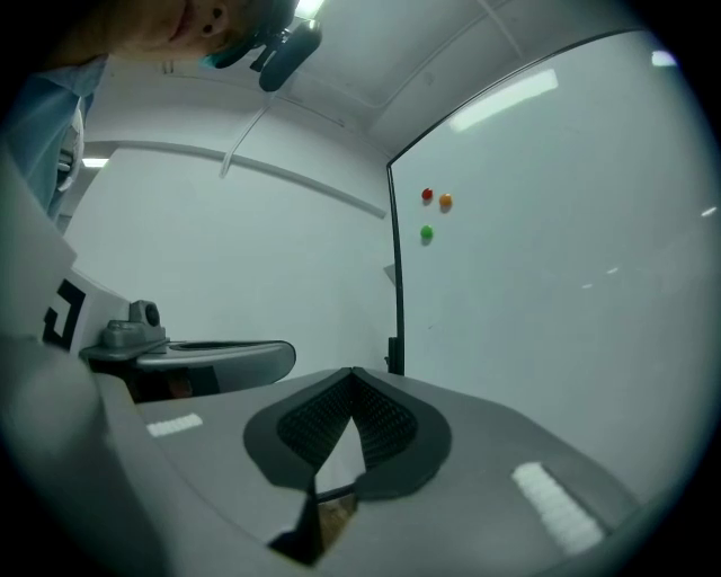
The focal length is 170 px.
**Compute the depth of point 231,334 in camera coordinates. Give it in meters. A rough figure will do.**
approximately 0.66 m

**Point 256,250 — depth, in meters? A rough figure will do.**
approximately 0.81 m

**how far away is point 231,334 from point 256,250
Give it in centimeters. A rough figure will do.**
approximately 44 cm

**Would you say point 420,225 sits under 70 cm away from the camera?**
yes

